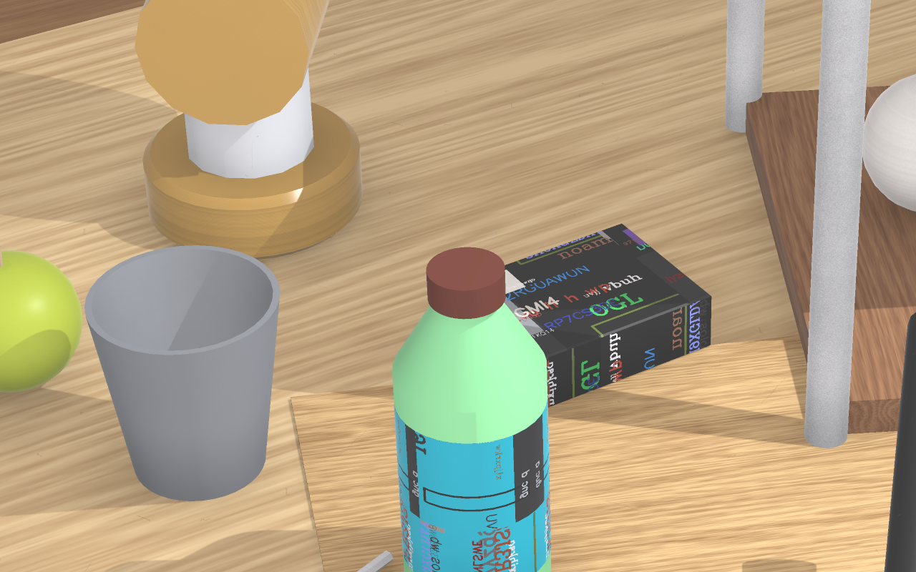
The box located at [605, 310] further away than the bottle located at [471, 427]? (yes/no)
yes
Which is at a greater distance from the camera, point [438, 505] or point [518, 302]?
point [518, 302]
depth from camera for point [244, 362]
Roughly is fine.
1147 millimetres
The cup located at [192, 394] — depth? Roughly is fine.
1145 millimetres
Point [16, 342] is how far from the camera? Roughly is fine.
1222 millimetres
What is the depth value of point [826, 174]? Roughly is fine.
1125 millimetres
